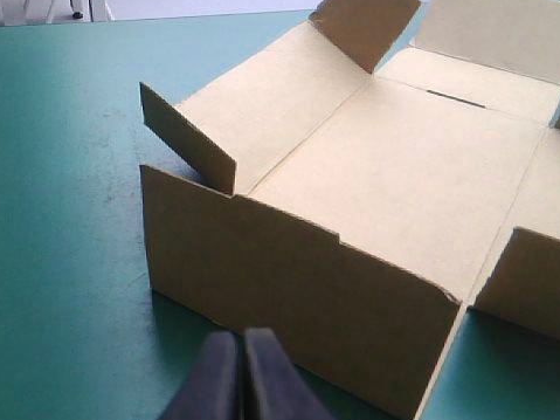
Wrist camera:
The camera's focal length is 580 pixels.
Does aligning the hand with the box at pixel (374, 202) involve moving right? True or false?
true
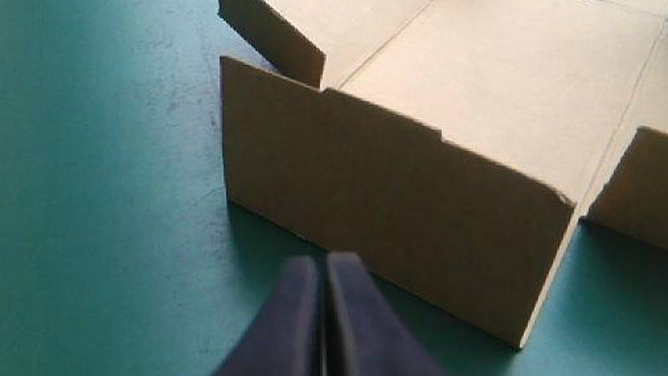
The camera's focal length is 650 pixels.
Does aligning the hand with the box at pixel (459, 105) involve moving right? True or false?
true
